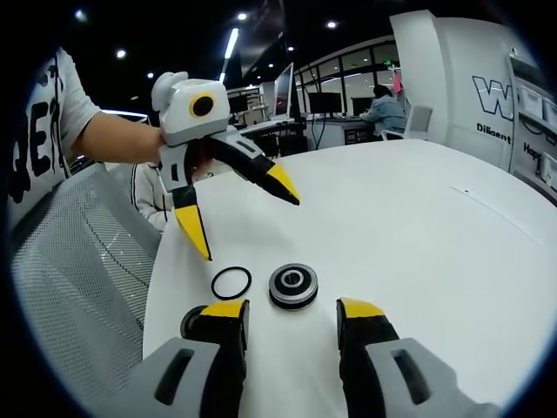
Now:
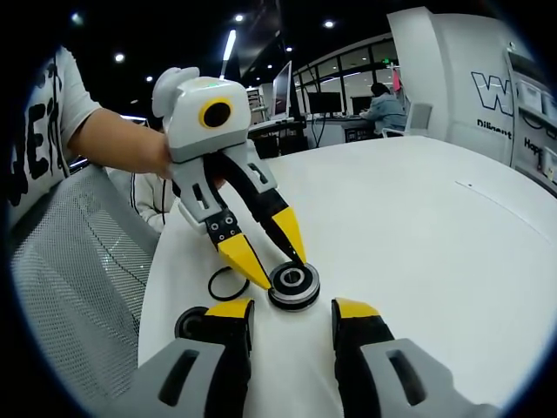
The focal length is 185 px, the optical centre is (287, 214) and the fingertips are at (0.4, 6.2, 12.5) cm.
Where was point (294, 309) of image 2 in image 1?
[293, 308]
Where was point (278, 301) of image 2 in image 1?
[279, 301]
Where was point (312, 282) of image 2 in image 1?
[311, 284]
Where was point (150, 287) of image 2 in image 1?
[154, 287]
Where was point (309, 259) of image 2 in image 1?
[308, 261]
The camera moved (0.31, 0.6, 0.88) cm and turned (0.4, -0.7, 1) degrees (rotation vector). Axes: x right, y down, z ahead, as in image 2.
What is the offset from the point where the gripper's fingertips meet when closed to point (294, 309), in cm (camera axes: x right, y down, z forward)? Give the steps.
In image 1: (293, 308)
Lens distortion: small
Without the rotation = (293, 308) rotated by (-0.4, 0.7, -1) degrees = (297, 310)
Disparity in x = 297 - 294 = 3 px, too small to triangulate
Depth by eye ≈ 13.2 cm
Right of the camera ≈ 0.6 cm
Down from the camera ≈ 7.4 cm
From the fingertips = (right, down, depth) - fingertips = (0.6, 7.4, 13.2) - (0.4, 6.2, 12.5) = (0.2, 1.2, 0.7) cm
If I closed now, would that point be between the fingertips? maybe
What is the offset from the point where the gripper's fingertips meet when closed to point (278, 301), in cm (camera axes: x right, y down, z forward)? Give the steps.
In image 1: (279, 301)
Lens distortion: small
Without the rotation = (279, 301) rotated by (-0.4, 0.7, -1) degrees = (283, 303)
Disparity in x = 283 - 278 = 5 px, too small to triangulate
Depth by eye ≈ 13.3 cm
Right of the camera ≈ -0.7 cm
Down from the camera ≈ 6.8 cm
From the fingertips = (right, down, depth) - fingertips = (-0.7, 6.8, 13.3) - (0.4, 6.2, 12.5) = (-1.1, 0.6, 0.8) cm
If I closed now, would that point be between the fingertips? maybe
